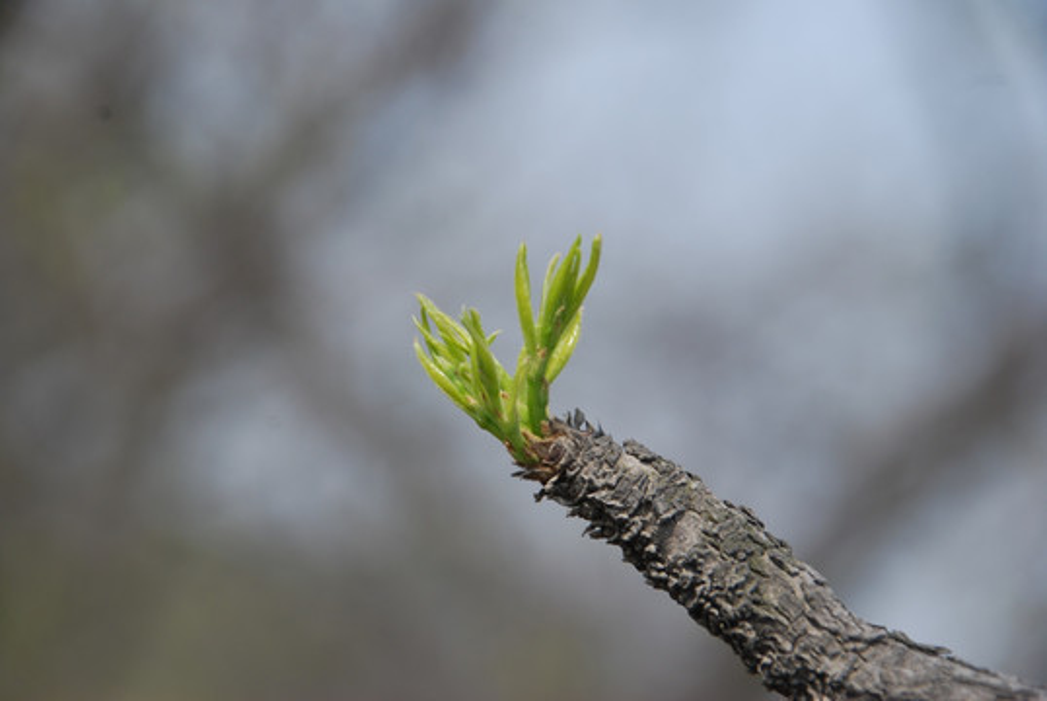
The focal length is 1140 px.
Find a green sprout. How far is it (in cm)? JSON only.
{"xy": [534, 361], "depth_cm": 14.5}
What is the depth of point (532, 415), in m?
0.148
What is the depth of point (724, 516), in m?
0.141
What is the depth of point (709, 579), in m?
0.138
